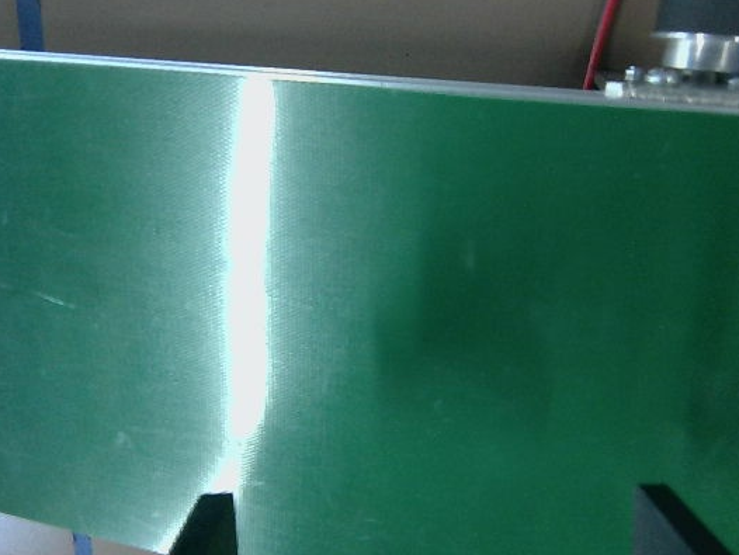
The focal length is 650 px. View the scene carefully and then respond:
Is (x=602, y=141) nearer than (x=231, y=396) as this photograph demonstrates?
Yes

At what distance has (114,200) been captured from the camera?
0.577 ft

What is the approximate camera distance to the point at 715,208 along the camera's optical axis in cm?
13.8

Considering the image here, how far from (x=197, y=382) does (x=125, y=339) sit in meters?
0.02

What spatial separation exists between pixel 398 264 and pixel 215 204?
0.164 ft

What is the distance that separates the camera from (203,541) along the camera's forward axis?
4.87 inches

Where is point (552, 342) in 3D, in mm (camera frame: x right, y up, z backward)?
(45, -16, -157)

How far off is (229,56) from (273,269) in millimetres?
97

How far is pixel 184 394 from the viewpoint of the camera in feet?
0.62

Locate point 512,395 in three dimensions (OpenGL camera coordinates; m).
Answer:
(0.036, -0.030, -0.165)

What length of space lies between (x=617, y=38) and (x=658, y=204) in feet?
0.25

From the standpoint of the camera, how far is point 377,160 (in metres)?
0.15

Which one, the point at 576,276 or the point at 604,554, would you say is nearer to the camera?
the point at 576,276

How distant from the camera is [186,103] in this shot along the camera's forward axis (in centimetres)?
16.1

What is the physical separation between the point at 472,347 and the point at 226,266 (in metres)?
0.07

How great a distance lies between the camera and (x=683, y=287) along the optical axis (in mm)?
146

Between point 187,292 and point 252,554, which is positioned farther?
point 252,554

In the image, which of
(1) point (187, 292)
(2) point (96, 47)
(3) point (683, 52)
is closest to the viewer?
(3) point (683, 52)

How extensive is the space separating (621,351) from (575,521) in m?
0.05

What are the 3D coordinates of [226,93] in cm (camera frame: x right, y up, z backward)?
(-3.5, 4.5, -15.7)

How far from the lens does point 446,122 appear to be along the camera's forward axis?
14.6 cm

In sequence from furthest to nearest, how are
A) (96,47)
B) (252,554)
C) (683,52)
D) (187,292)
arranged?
1. (96,47)
2. (252,554)
3. (187,292)
4. (683,52)

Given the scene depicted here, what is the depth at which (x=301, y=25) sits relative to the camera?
0.22 meters
